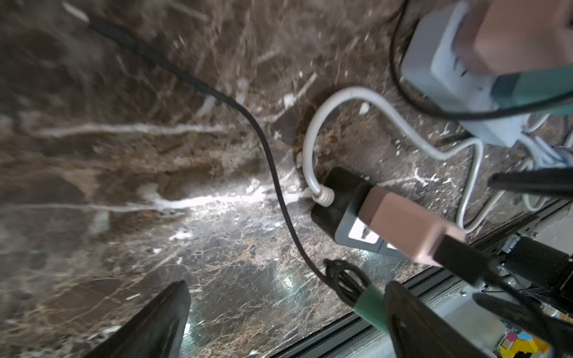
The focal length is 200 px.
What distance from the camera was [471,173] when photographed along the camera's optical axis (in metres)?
0.247

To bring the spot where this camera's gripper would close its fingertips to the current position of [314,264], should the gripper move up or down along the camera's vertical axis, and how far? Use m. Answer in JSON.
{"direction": "down", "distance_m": 0.024}

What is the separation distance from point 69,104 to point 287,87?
10.7 cm

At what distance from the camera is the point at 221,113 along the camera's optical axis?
116mm

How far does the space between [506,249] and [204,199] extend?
0.497 m

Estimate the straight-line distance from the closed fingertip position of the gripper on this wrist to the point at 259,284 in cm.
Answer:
8.3

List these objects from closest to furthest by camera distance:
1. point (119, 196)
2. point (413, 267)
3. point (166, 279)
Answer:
1. point (119, 196)
2. point (166, 279)
3. point (413, 267)

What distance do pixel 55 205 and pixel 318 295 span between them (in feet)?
0.682

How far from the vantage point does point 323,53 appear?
12.9 cm

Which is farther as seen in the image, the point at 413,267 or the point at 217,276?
the point at 413,267

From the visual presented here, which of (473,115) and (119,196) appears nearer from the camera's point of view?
(119,196)

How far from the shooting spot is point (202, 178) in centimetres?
12.3

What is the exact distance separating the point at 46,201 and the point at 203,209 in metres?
0.072

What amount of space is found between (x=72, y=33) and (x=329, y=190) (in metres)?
0.153

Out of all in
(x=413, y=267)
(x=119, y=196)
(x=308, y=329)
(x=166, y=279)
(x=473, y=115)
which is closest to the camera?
(x=119, y=196)

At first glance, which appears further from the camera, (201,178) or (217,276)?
(217,276)

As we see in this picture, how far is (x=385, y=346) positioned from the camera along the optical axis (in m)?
0.292

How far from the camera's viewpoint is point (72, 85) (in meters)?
0.089

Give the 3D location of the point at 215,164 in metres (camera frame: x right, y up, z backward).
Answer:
(-0.042, 0.008, -0.123)

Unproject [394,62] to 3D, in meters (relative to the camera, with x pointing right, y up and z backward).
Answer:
(0.085, 0.083, -0.153)

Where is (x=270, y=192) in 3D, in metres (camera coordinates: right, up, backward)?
(-0.009, -0.010, -0.145)

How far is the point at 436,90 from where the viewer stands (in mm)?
156

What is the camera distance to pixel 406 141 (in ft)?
0.609

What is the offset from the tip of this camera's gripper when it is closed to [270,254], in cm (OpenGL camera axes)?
(-1.1, -0.7, -6.7)

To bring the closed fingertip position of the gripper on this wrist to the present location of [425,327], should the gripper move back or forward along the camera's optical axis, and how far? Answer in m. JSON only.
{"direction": "back", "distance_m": 0.028}

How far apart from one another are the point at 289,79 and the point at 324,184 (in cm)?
7.7

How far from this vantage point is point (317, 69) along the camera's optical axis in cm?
13.1
